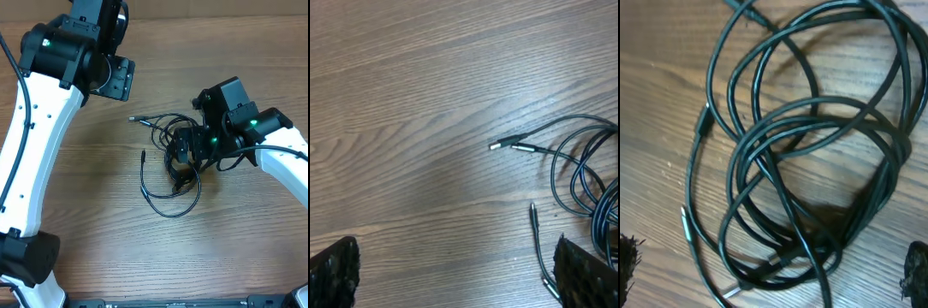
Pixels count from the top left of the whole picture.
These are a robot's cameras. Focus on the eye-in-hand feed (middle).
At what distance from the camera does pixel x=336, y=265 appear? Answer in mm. 82 mm
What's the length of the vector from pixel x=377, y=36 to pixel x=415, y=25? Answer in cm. 5.5 cm
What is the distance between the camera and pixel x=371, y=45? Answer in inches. 14.7 in
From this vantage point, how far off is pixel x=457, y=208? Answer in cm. 36.2 cm
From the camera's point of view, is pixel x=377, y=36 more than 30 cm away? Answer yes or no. yes
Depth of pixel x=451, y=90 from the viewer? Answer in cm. 36.5 cm
